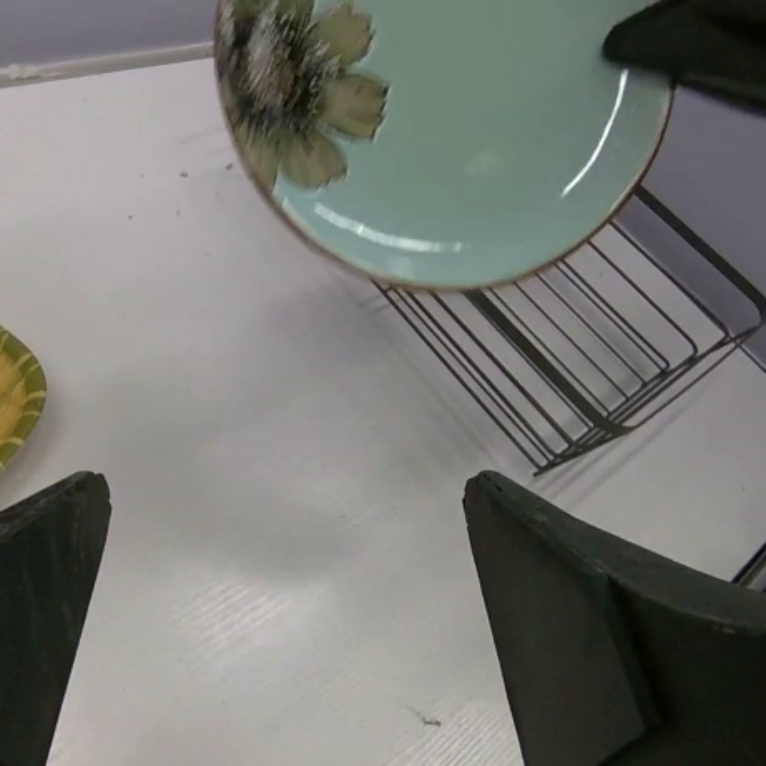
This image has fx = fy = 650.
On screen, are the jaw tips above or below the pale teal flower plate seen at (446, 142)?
below
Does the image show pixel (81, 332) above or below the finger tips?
above
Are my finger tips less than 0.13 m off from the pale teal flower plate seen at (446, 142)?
no
